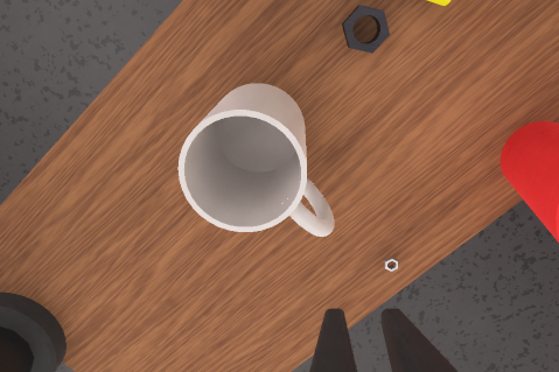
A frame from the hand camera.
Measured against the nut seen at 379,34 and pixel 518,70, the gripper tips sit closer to the nut seen at 379,34.
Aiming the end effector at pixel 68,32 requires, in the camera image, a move up.
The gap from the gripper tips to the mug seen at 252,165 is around 0.183 meters.
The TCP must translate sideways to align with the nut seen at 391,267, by 0.049 meters to the right.
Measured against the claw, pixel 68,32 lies left.
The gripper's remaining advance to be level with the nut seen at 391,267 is 0.179 meters.
